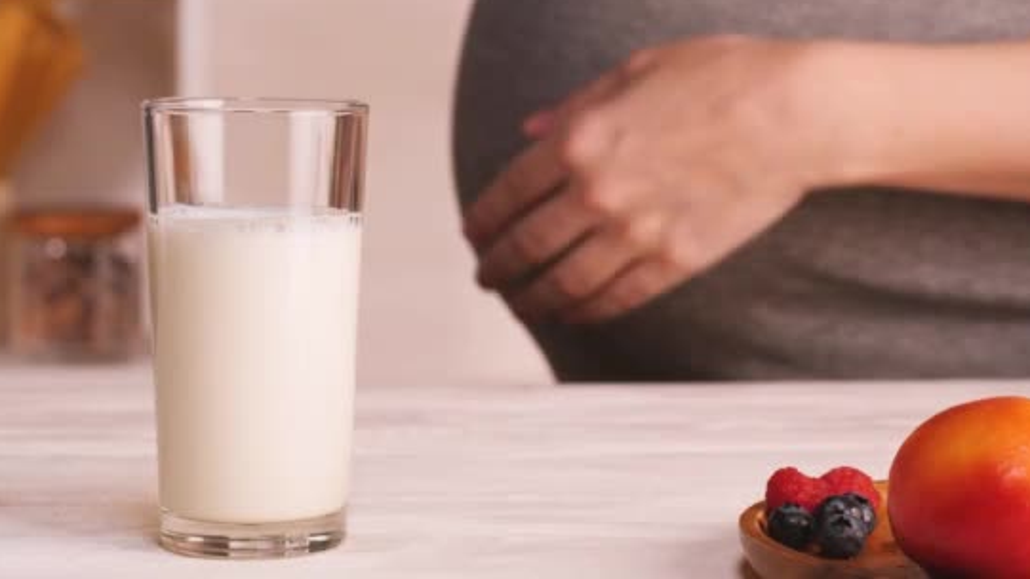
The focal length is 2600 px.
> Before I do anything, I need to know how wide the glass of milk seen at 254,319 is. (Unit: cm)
6.2 cm
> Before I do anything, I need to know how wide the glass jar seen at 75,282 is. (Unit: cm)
8.5 cm
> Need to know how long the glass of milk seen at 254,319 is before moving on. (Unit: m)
0.138 m
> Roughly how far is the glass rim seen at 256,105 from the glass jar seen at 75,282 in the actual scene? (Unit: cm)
95.0 cm
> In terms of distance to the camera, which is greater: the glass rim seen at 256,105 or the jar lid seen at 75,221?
the jar lid
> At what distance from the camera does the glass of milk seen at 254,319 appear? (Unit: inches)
31.1 in
